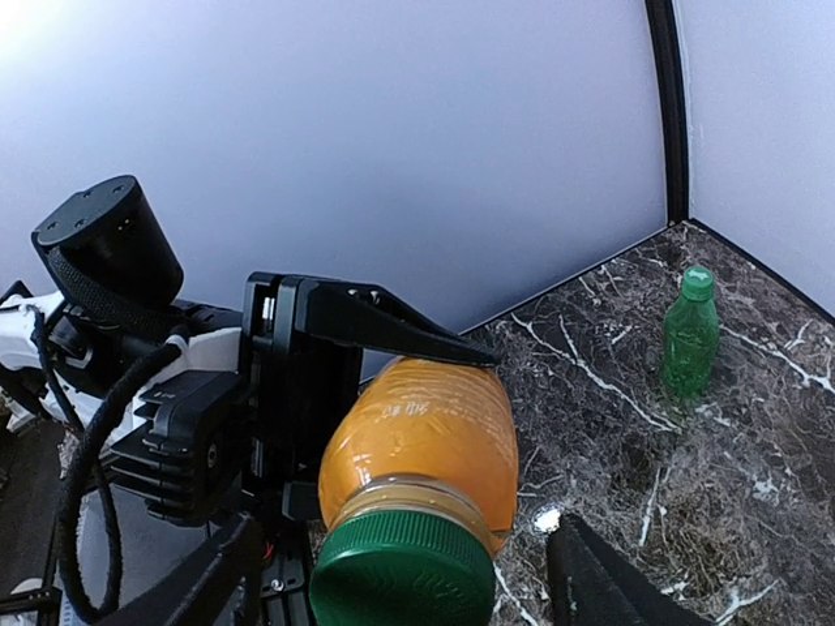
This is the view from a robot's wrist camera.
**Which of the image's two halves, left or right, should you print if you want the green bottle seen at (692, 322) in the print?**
right

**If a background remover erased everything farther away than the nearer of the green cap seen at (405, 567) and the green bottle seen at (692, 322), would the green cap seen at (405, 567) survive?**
yes

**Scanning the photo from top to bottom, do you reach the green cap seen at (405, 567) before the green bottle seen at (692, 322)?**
no

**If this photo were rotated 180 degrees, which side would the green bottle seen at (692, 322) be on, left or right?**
left

